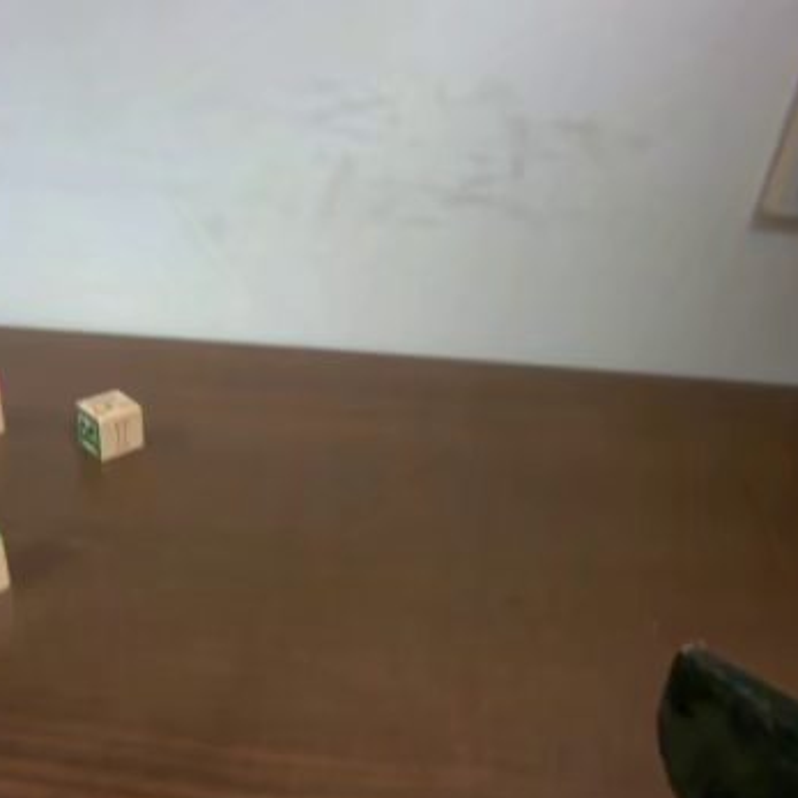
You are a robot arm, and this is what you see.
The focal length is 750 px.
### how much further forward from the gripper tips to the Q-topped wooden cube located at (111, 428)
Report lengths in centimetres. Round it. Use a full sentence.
The forward distance from the fingertips along the gripper's pointing direction to the Q-topped wooden cube located at (111, 428) is 34 centimetres.

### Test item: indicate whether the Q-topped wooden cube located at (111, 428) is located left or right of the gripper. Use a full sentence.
The lateral correction needed for the Q-topped wooden cube located at (111, 428) is to the left.

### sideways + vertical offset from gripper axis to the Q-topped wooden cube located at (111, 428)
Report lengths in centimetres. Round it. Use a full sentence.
In the gripper frame, pointing the fingers straight at the Q-topped wooden cube located at (111, 428) calls for a shift of 12 centimetres to the left and 13 centimetres down.

